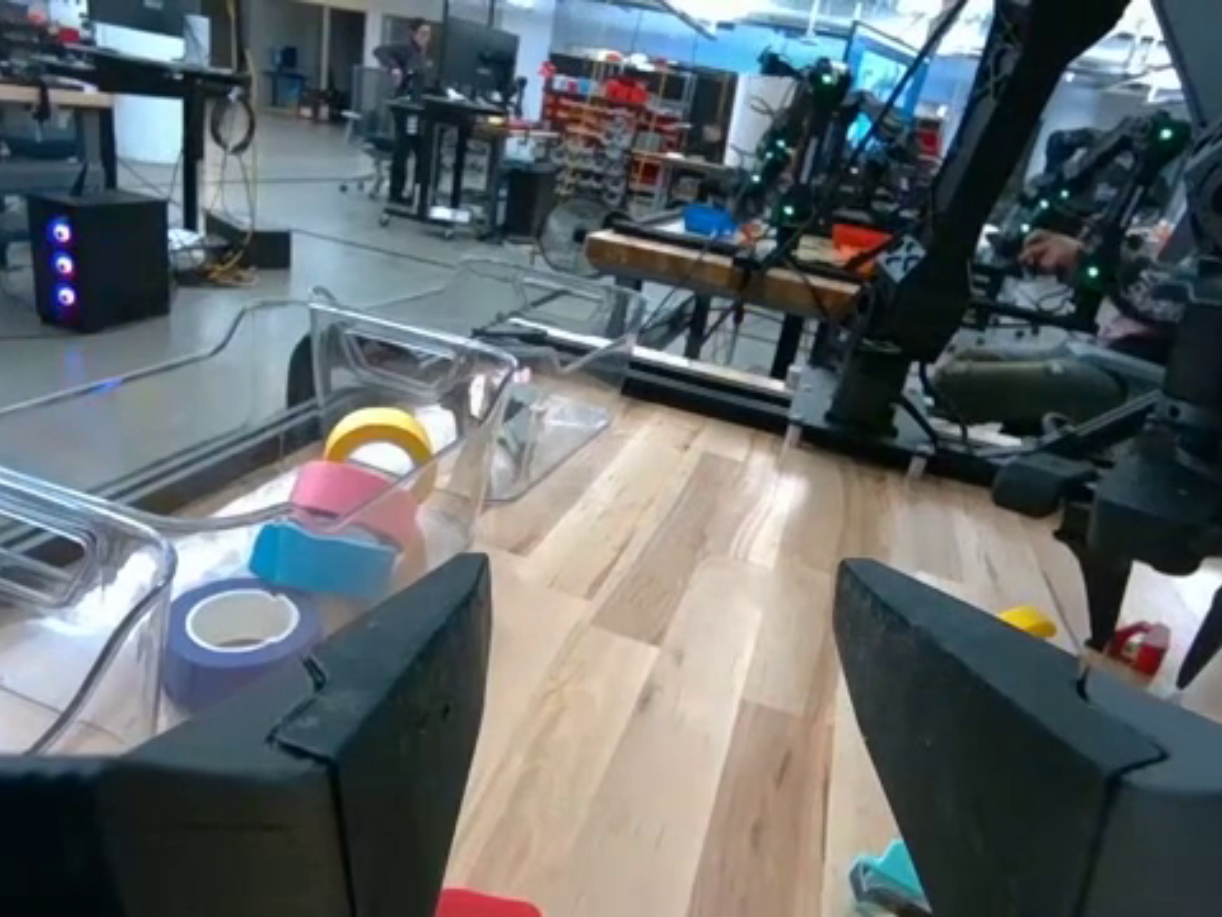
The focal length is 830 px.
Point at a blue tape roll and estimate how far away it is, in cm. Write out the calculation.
Position in the image: (245, 625)
Edge pixels: (164, 667), (300, 594)
Apparent size = sqrt((300 - 164)**2 + (667 - 594)**2) = 154 px
Actual size ~ 5.9 cm
Distance from the camera = focal length * actual size / apparent size = 830 * 5.9 / 154 = 31.8 cm
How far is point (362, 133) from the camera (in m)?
5.116
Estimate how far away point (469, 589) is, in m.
0.093
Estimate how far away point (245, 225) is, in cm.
453.9
